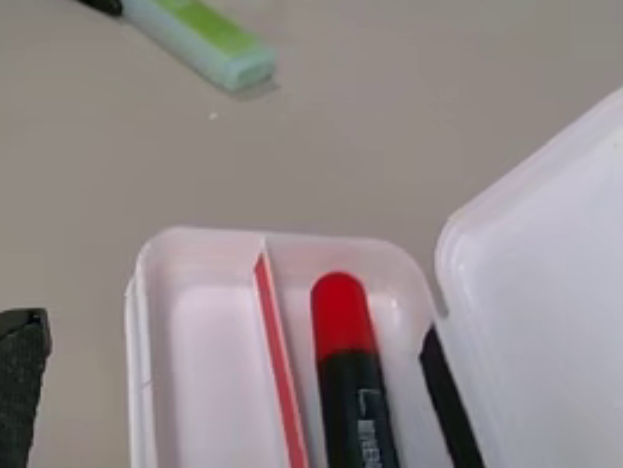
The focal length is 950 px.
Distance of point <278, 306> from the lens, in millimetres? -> 266 millimetres
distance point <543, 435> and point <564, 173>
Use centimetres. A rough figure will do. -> 7 centimetres
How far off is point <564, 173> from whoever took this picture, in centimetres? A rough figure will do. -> 26 centimetres
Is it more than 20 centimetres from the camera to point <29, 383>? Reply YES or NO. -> NO
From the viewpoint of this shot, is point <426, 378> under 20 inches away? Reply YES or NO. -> YES
